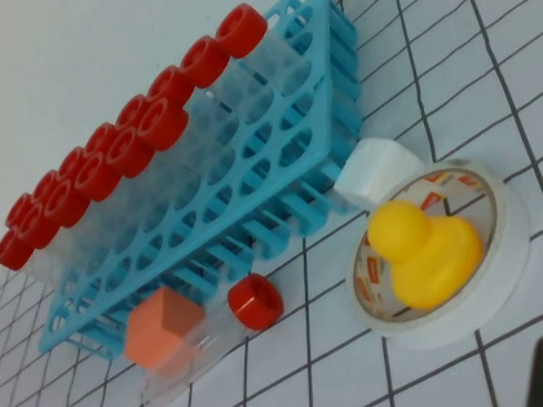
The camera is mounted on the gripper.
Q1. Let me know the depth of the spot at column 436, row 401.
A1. 32.6 cm

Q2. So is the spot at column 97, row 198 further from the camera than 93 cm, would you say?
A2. nope

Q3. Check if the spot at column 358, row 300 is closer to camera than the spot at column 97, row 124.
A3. yep

